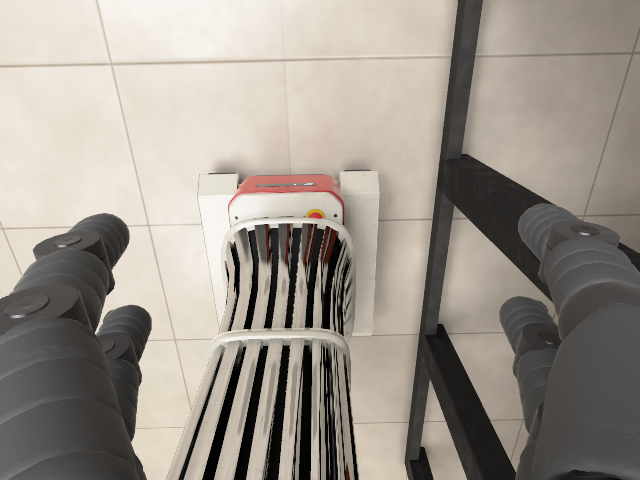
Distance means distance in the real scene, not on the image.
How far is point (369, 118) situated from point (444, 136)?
0.21 meters

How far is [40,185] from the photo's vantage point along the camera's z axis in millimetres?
1098

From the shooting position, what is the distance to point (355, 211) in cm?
100.4

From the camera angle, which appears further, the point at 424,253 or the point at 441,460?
the point at 441,460

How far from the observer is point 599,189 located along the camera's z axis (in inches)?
44.15

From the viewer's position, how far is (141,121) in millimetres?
1025

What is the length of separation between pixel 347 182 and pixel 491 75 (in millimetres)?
473

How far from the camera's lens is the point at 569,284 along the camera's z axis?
0.08 meters

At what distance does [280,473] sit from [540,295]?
3.838ft

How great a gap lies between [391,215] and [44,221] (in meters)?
1.07

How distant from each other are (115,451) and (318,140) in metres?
1.05

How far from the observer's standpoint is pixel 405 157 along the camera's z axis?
1.07 metres

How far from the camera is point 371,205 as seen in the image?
3.271ft

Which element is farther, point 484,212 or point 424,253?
point 424,253

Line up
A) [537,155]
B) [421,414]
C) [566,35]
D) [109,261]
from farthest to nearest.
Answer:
[421,414]
[537,155]
[566,35]
[109,261]

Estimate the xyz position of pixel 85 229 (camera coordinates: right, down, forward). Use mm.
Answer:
(-70, -3, 111)

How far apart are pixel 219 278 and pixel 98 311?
103.4cm

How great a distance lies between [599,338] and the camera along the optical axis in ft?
0.20

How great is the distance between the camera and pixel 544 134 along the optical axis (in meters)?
1.05

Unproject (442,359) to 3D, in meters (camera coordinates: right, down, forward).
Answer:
(0.382, 0.372, 1.162)

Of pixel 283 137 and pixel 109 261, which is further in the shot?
pixel 283 137

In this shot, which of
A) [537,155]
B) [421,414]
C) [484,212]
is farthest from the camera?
[421,414]

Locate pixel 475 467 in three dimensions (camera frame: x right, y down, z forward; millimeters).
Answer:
(362, 529, 868)
